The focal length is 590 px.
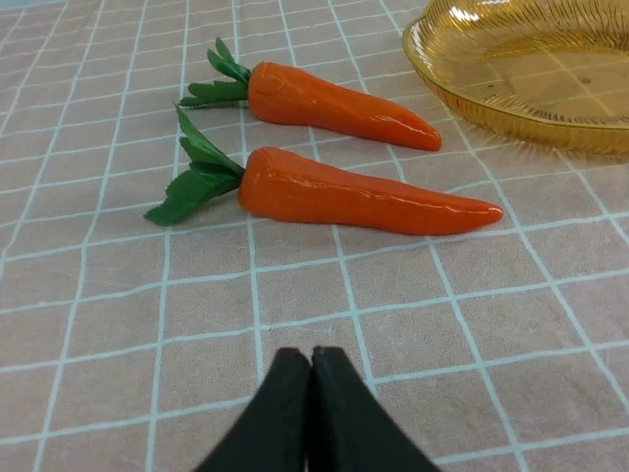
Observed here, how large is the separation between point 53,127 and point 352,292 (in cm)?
29.9

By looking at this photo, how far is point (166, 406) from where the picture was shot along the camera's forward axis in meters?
0.26

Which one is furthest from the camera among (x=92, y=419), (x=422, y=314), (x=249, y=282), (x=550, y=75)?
(x=550, y=75)

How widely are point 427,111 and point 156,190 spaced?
0.645ft

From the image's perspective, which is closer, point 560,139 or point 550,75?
point 560,139

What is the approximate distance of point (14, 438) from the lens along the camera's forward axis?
0.26 m

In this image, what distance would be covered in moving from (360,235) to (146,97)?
252 millimetres

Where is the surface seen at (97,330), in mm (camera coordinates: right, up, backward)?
(-111, -48, -301)

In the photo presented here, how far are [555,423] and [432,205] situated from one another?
0.12 m

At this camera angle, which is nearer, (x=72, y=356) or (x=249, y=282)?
(x=72, y=356)

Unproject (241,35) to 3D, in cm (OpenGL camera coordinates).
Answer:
(-6.9, 18.9, -55.9)

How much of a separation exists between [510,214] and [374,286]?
93 millimetres

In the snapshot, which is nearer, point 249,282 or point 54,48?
point 249,282

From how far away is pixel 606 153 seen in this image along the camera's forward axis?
35.8 cm

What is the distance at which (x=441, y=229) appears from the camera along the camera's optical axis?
323 millimetres

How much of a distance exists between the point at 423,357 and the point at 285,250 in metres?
0.10

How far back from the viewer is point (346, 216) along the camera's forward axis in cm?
33.1

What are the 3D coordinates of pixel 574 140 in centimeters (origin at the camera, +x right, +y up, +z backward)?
(15.1, 5.5, -35.2)

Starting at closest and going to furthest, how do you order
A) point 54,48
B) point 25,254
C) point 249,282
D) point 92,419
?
point 92,419 < point 249,282 < point 25,254 < point 54,48

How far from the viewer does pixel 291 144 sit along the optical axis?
0.41 m

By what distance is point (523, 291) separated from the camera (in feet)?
0.97

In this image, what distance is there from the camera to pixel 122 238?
13.91 inches

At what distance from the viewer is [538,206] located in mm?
339
